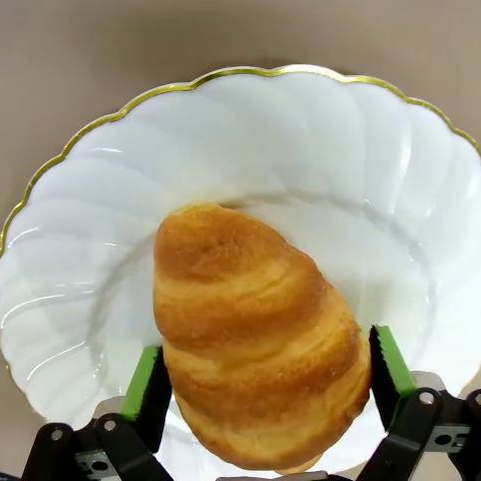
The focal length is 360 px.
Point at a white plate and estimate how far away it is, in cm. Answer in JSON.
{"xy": [418, 200], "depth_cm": 10.8}
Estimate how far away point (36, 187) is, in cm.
9.5
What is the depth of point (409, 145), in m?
0.097
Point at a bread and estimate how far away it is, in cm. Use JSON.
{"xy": [257, 374], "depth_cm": 9.4}
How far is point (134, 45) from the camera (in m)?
0.090
